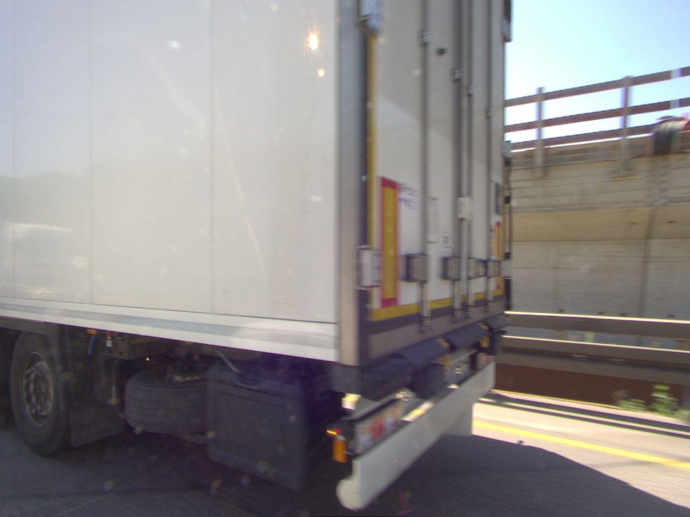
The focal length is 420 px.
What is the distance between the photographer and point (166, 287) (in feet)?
7.83

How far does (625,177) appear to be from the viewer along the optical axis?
746 centimetres

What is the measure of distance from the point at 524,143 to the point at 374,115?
2.15 metres

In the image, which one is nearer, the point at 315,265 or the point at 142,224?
the point at 315,265

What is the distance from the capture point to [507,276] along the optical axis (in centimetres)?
273

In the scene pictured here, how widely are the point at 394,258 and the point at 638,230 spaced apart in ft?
28.1

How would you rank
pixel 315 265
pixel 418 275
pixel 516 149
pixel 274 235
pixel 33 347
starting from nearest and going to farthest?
1. pixel 418 275
2. pixel 315 265
3. pixel 274 235
4. pixel 516 149
5. pixel 33 347

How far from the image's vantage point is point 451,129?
6.10 feet

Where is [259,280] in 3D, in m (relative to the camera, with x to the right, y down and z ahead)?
(-0.41, 0.10, 2.03)

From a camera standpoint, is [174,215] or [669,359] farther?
[669,359]

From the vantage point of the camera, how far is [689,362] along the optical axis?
6.76 m

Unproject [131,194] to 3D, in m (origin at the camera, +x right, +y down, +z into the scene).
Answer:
(-1.29, -0.37, 2.59)

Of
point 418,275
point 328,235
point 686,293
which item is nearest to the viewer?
point 418,275

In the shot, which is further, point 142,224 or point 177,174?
point 142,224

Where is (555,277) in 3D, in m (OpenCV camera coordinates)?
(4.61, 0.41, 9.17)

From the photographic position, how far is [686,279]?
26.1 ft

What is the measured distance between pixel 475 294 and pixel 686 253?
324 inches

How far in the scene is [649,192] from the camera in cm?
742

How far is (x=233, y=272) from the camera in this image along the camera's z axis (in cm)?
213

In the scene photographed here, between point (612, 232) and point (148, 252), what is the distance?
874cm

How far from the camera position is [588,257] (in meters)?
8.82

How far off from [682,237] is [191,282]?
916cm

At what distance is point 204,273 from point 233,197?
1.38 feet
